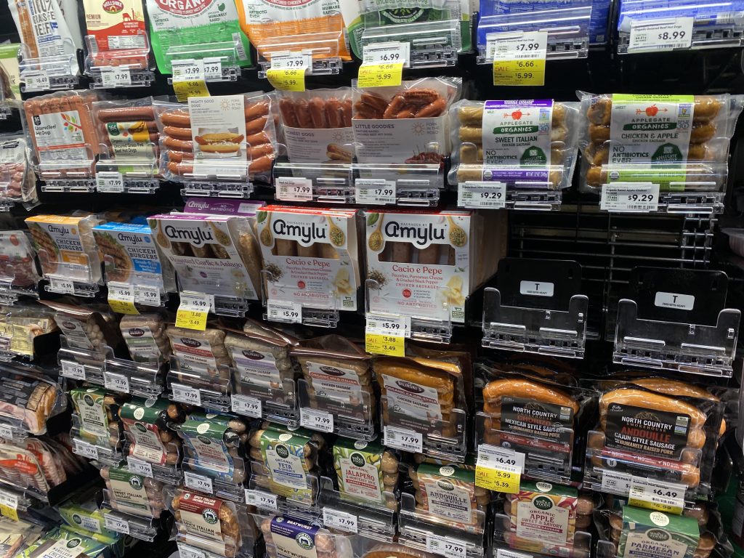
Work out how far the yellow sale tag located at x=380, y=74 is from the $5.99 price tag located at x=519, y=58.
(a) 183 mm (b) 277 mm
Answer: a
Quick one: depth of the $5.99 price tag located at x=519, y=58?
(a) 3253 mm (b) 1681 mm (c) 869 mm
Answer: c
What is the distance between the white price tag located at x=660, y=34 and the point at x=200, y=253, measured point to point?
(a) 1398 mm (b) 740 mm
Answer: b
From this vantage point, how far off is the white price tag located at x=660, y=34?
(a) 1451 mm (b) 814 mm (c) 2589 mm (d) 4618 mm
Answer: b
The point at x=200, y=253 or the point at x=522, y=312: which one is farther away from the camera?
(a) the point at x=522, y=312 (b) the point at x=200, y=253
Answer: b
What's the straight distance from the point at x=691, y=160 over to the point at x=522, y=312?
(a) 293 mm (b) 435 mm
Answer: a
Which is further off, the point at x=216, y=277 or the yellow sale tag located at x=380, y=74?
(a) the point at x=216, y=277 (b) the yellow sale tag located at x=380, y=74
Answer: a
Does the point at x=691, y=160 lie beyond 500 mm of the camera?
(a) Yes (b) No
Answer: a
